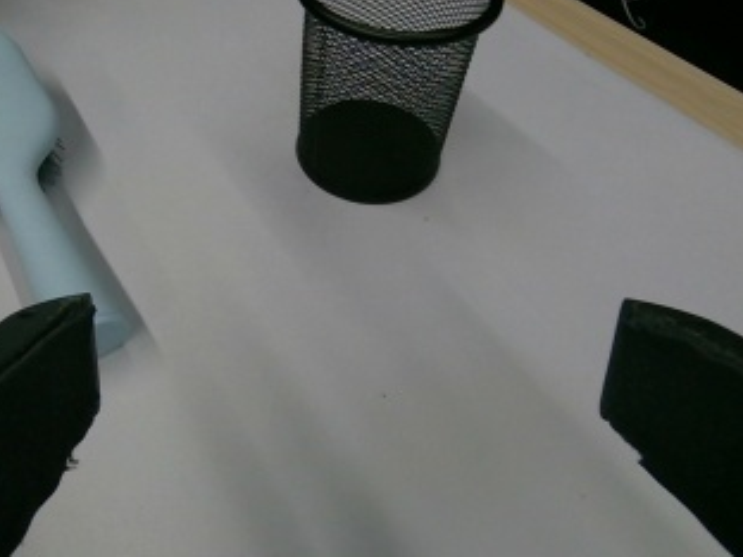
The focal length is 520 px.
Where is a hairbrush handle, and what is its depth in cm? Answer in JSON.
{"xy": [60, 274], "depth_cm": 21.4}
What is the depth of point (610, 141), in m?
0.311
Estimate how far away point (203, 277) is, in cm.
25.2
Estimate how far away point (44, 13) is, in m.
0.382
